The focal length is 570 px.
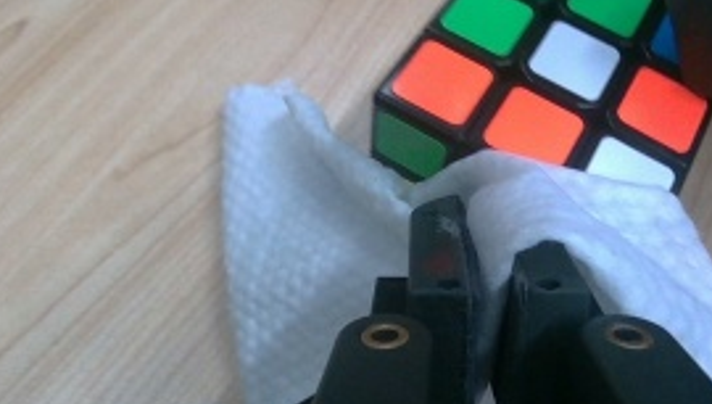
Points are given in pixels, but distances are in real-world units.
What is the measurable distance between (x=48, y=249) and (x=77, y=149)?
0.095 ft

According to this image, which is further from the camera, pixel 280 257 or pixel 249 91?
pixel 249 91

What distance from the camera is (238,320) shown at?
0.440ft

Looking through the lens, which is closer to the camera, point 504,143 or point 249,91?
point 504,143

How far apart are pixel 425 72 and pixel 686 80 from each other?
48 mm

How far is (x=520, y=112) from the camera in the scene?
10.1cm

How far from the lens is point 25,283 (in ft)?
0.486

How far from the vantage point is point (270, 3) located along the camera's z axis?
0.610 ft

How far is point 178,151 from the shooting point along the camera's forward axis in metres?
0.163

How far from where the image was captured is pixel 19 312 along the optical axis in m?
0.145

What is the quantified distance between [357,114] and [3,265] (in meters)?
0.098

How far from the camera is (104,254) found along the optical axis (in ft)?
0.495

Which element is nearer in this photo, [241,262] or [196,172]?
[241,262]

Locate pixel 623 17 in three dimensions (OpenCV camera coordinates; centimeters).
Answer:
(5.3, -3.7, 10.9)

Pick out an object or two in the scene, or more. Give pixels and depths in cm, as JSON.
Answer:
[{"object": "tissue", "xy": [296, 254], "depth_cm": 12.6}]

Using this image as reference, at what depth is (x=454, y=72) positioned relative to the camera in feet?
0.343

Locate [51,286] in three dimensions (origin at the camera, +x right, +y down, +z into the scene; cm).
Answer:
(-7.4, 2.1, 14.8)
